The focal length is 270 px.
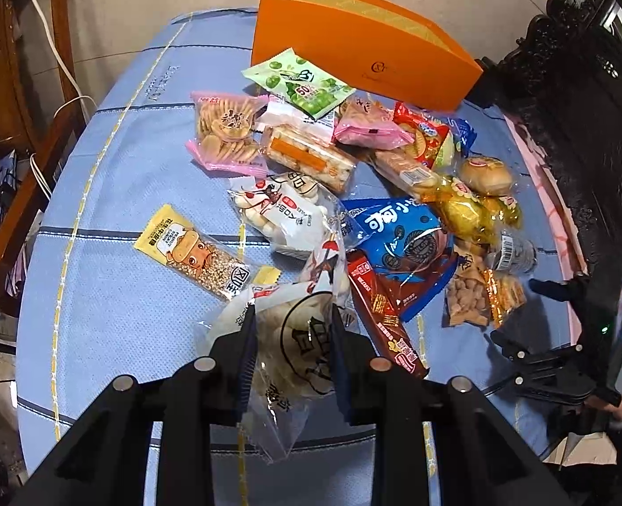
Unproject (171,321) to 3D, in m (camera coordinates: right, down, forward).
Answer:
(-0.102, 0.051, 0.178)

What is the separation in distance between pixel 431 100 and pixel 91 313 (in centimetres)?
50.7

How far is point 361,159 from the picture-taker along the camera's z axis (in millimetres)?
283

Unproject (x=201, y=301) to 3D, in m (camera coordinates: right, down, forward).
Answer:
(-0.081, 0.037, 0.189)

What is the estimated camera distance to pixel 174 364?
0.17m

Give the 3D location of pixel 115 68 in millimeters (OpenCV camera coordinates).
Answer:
(-455, -440, 407)

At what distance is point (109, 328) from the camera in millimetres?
160

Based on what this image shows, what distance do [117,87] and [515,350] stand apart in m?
0.55

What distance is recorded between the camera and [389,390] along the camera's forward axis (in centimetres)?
6.8

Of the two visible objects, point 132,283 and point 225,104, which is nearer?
point 132,283

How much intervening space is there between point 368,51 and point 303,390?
376mm

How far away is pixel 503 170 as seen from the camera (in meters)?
0.26

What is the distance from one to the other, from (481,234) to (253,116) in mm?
253

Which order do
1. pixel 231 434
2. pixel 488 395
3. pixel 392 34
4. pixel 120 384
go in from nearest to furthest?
1. pixel 120 384
2. pixel 231 434
3. pixel 488 395
4. pixel 392 34

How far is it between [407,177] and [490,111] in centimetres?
49.9

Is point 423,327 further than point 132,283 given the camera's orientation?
Yes

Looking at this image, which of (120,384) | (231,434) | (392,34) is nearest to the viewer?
(120,384)

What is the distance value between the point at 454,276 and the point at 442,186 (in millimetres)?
88

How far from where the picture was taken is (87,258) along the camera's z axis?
0.563 feet

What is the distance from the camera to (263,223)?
19.6 cm

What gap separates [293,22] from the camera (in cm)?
24.0

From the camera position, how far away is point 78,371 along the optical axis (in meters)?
0.14

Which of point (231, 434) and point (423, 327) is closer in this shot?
point (231, 434)
